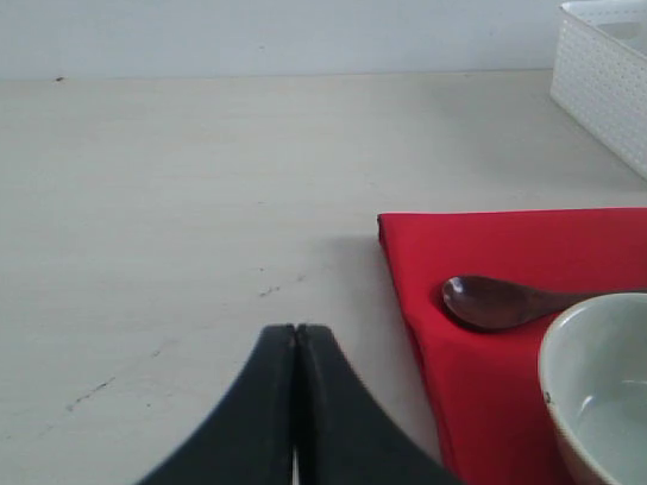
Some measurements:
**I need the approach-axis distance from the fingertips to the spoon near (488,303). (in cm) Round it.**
~21 centimetres

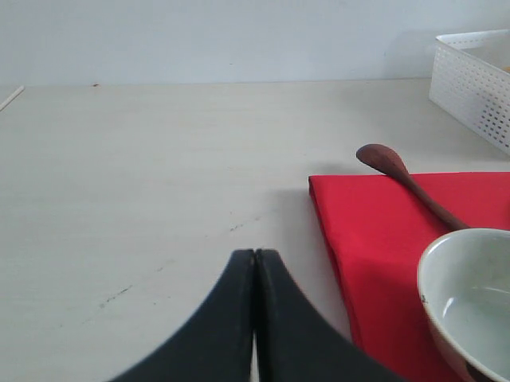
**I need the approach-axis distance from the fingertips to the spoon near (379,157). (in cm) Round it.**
~32 centimetres

